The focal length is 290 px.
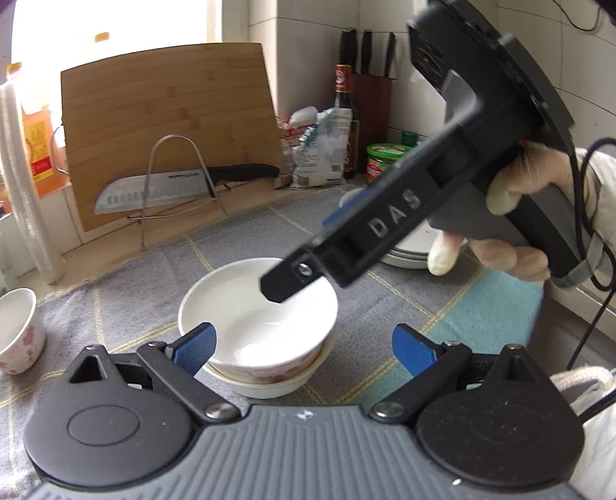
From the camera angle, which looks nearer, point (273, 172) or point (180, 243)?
point (180, 243)

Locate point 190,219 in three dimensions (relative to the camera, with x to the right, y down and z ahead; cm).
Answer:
(-18.7, -6.1, 44.6)

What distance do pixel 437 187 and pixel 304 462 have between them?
9.5 cm

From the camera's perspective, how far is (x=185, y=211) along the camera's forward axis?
0.46m

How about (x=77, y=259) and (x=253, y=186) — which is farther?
(x=253, y=186)

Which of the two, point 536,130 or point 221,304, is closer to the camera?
point 536,130

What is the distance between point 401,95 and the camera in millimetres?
568

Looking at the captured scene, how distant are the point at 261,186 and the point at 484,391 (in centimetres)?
54.4

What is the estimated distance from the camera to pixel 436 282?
1.069 feet

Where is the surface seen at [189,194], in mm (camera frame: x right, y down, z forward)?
(-171, -92, 398)

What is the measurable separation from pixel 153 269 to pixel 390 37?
0.64m

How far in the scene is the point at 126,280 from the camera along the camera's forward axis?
1.045 ft

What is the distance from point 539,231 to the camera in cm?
11.6

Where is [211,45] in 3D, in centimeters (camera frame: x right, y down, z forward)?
(-15.5, -35.2, 36.6)

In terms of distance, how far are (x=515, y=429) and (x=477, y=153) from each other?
0.10 meters

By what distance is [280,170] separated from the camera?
494 mm

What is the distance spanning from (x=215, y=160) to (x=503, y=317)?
0.46 metres

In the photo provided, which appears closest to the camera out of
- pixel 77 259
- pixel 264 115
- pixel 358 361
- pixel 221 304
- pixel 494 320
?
pixel 221 304

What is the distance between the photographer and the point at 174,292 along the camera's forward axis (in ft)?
0.99

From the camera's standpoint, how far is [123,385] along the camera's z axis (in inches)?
2.41

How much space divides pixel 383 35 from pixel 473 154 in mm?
641

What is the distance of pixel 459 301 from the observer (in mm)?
296

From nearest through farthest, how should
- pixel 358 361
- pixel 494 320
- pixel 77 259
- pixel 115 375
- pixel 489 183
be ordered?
pixel 115 375
pixel 489 183
pixel 358 361
pixel 494 320
pixel 77 259
